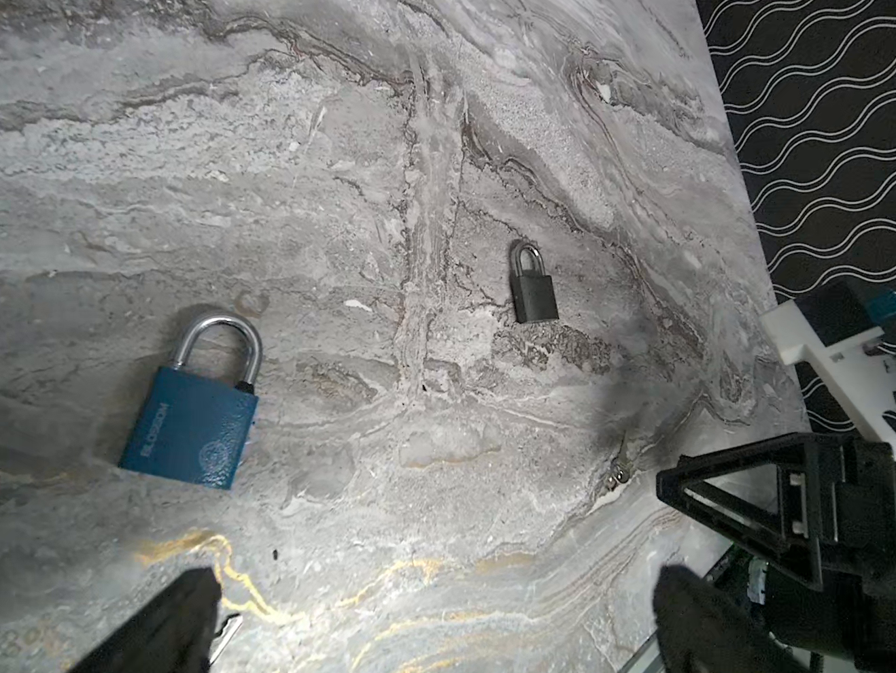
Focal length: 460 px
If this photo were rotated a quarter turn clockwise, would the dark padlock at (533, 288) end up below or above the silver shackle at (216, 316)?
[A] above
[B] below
B
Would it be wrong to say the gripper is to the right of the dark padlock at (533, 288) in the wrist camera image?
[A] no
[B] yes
B
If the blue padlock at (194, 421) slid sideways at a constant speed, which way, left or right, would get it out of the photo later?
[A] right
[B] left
A
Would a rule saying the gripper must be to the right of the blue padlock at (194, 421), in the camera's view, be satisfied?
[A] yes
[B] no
A
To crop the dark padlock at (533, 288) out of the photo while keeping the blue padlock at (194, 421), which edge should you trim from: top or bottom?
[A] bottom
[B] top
B
